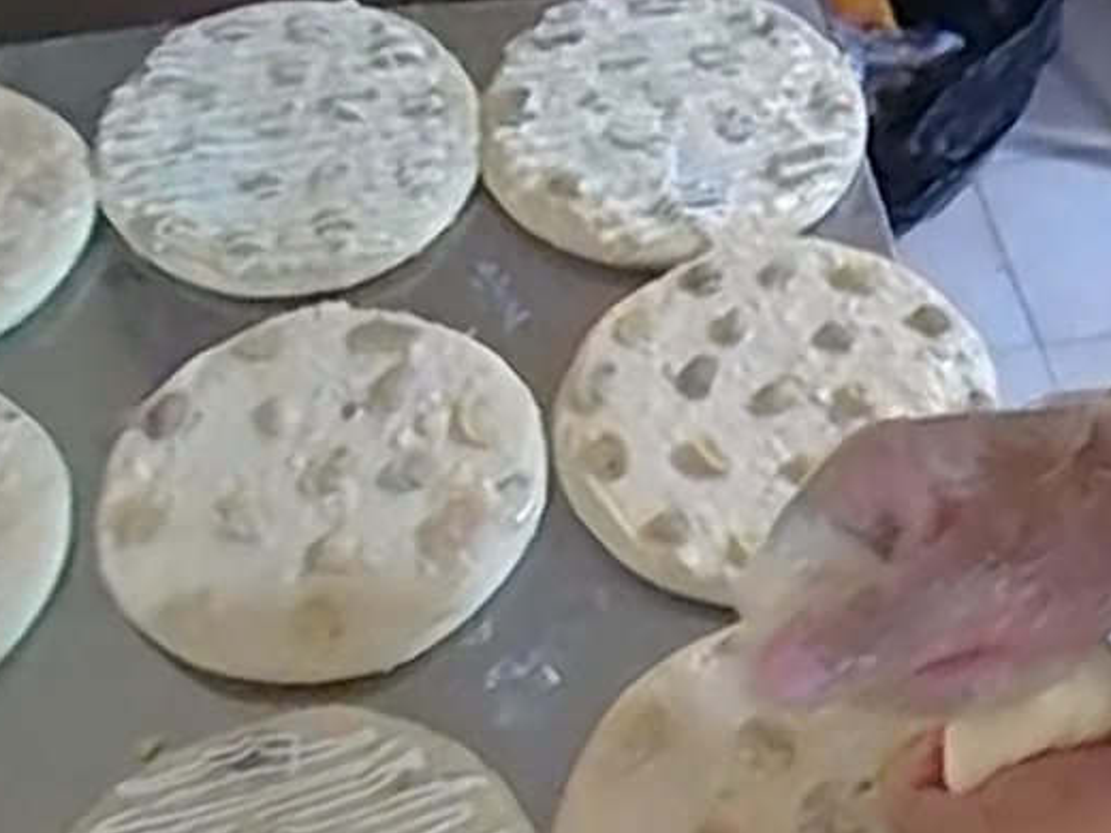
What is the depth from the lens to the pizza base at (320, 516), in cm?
67.6
